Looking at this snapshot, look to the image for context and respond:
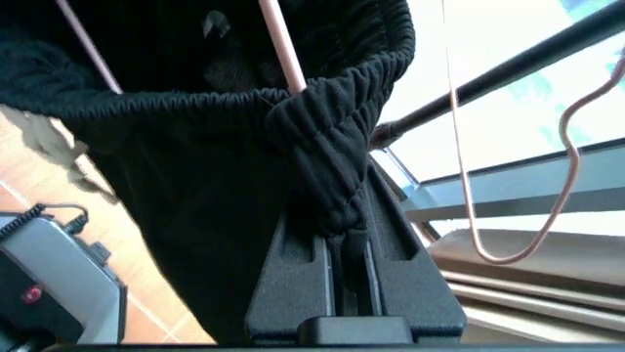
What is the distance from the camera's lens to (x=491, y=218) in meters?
1.043

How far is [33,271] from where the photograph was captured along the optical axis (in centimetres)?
69.5

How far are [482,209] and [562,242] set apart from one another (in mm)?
236

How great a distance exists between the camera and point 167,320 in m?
1.052

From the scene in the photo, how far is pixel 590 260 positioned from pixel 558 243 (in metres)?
0.081

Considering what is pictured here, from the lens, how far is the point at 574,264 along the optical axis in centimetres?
80.9

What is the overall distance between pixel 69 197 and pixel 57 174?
8.1 cm

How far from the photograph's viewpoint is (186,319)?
1.102 meters

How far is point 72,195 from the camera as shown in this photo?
97.5cm

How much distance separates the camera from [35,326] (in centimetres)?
69.5

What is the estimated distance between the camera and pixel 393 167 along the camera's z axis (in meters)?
1.411

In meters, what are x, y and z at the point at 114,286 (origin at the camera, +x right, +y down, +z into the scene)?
(-0.477, 0.265, 0.756)

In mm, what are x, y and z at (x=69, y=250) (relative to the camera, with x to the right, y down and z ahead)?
(-567, 171, 730)

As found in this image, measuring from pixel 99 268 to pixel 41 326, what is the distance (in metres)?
0.159

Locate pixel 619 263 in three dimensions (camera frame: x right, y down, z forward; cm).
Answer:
(74.8, 20.6, 74.6)

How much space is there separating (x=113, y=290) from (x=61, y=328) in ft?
0.409

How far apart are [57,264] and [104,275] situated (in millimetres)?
102

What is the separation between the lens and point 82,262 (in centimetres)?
73.7
